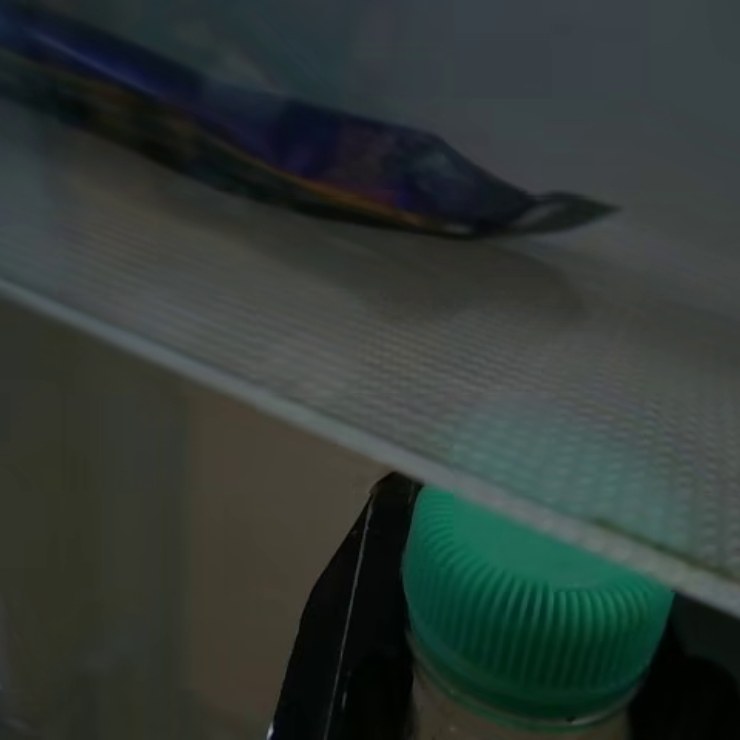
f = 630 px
Prompt: What's the actual width across the green ribbed cap in centimeters?
Response: About 1.7 centimetres.

Prompt: Give the true size of the green ribbed cap along its longest axis. Answer in centimeters.
Response: About 2.5 centimetres.

Prompt: So how far away from us is the green ribbed cap in this picture in centimeters?
Response: About 5.7 centimetres.

